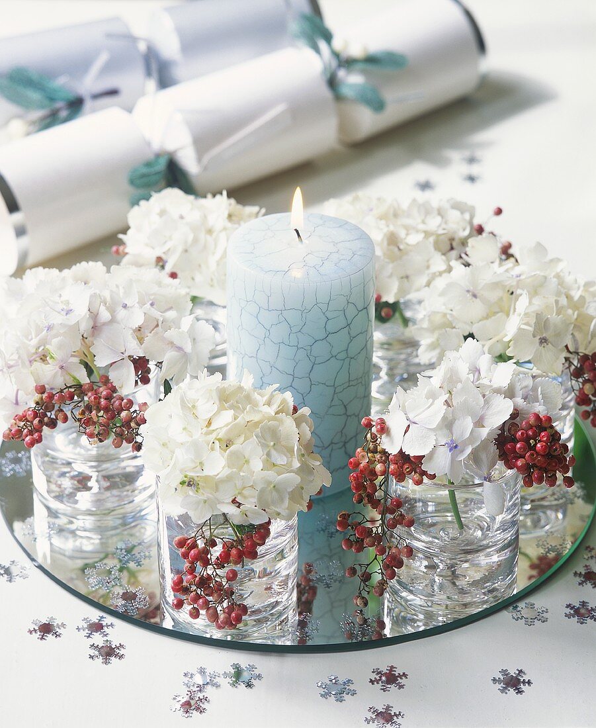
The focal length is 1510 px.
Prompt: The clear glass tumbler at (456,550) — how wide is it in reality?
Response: About 6.7 centimeters.

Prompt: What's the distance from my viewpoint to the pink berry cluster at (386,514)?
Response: 68.8 centimeters.

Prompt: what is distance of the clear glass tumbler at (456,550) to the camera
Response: The clear glass tumbler at (456,550) sits about 65.8 centimeters away.

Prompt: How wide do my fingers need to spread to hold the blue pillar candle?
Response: Best guess: 6.8 centimeters.

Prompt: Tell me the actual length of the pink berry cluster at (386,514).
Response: Around 8.0 centimeters long.

